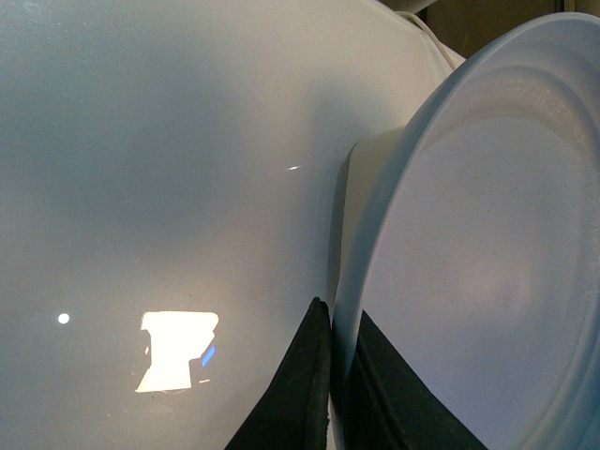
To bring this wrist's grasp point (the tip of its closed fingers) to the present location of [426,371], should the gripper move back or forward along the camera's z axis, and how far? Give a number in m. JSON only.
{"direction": "forward", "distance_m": 0.032}

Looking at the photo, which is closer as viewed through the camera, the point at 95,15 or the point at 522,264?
the point at 522,264

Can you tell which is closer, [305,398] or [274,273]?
[305,398]

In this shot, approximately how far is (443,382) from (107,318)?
0.279 m

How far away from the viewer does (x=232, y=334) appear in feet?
1.242

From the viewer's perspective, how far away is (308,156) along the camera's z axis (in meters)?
0.438

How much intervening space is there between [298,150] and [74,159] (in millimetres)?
225

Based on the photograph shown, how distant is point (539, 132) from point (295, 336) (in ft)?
0.437

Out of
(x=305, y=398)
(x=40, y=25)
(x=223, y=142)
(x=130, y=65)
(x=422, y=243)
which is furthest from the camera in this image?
(x=223, y=142)

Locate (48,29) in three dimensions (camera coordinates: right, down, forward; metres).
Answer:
(-0.201, -0.161, 0.297)

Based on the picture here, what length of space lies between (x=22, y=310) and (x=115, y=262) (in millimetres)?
73

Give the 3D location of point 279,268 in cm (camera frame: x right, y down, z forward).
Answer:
(-2.2, 4.2, 41.1)

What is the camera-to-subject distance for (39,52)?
0.293m

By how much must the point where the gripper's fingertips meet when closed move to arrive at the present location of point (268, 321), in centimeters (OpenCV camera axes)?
(-4.2, 7.7, 30.1)

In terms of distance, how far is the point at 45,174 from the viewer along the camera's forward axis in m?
0.292

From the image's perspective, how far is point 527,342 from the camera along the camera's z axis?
0.556 feet

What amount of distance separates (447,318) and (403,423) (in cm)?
8.3

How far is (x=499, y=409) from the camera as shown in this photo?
0.162 meters

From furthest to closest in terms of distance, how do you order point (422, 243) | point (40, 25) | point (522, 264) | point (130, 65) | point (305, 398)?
point (130, 65), point (40, 25), point (522, 264), point (422, 243), point (305, 398)

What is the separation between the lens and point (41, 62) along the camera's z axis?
0.963 ft

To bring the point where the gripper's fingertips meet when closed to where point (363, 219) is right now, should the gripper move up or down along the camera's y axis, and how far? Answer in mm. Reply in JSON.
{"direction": "up", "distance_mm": 24}

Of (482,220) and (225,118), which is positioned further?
(225,118)

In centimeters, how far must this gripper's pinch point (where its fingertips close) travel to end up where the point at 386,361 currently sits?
2.8

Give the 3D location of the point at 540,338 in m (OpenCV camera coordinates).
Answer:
(0.113, 0.051, 0.175)

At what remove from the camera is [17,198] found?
282mm

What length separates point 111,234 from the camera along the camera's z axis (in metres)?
0.318

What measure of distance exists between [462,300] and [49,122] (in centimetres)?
32.3
